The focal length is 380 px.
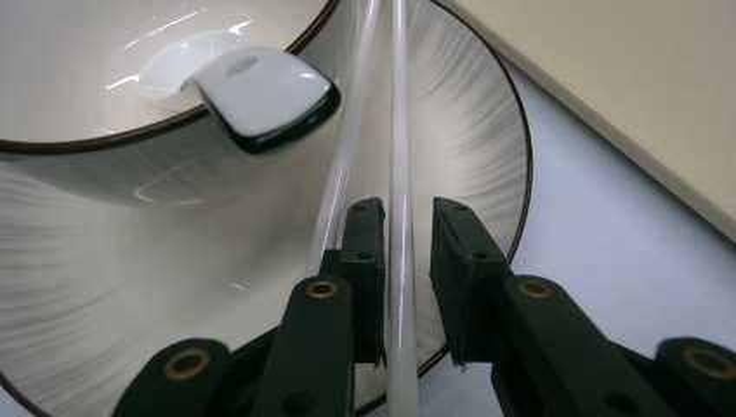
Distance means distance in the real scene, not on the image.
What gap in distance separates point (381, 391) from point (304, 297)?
0.088 ft

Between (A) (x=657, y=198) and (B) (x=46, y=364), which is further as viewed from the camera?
(A) (x=657, y=198)

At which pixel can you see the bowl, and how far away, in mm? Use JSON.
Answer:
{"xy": [78, 79], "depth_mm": 122}

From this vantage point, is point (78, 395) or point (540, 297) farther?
point (78, 395)

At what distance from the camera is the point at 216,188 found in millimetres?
97

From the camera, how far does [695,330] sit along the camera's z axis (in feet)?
0.38

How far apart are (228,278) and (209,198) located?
38 mm

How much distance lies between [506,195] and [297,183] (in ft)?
0.24

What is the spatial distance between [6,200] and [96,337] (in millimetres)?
58

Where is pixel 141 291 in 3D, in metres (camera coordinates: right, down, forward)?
(-0.078, 0.028, 0.129)

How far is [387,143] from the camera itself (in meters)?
0.15

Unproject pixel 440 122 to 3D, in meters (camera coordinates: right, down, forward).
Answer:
(0.028, -0.033, 0.146)

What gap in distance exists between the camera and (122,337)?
0.388 feet

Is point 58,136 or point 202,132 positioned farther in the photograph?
point 58,136

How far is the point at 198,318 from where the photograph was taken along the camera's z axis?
12.4 centimetres

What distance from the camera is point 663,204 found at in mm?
135

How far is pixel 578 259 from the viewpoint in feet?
0.42

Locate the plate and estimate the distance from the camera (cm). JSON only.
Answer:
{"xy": [473, 131], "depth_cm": 13.6}

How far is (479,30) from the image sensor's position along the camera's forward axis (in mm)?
171

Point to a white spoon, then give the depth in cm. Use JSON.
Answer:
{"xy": [250, 96], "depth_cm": 5.8}
